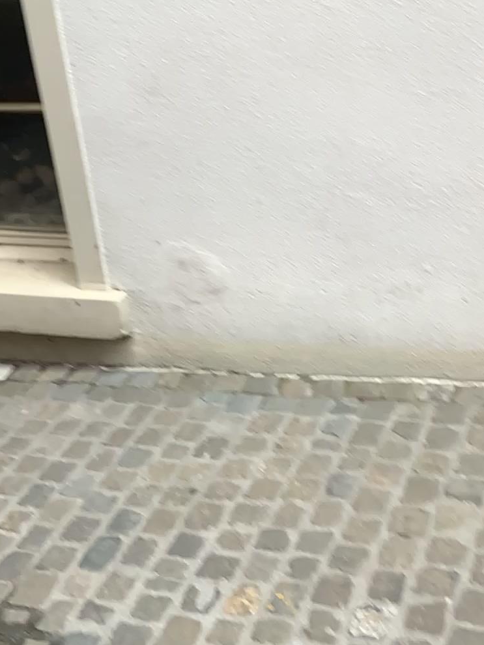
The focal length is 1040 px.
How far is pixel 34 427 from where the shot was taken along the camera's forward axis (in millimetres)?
3220

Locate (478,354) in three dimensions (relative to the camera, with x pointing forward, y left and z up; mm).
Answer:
(2911, -662, -88)

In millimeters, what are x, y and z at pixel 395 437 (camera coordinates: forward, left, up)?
(2852, -419, -311)

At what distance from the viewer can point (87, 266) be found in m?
3.30

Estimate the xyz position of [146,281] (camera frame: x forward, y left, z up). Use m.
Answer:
(3.22, 0.29, 0.13)

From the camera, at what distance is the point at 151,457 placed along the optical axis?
117 inches

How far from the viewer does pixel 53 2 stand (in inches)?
113

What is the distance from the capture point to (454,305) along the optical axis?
2860mm

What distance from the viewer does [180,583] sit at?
2487 mm

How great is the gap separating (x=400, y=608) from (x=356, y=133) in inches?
47.3

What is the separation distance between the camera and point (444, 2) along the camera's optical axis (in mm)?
2497

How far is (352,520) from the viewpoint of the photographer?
8.49ft

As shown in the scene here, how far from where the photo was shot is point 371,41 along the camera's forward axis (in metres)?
2.61
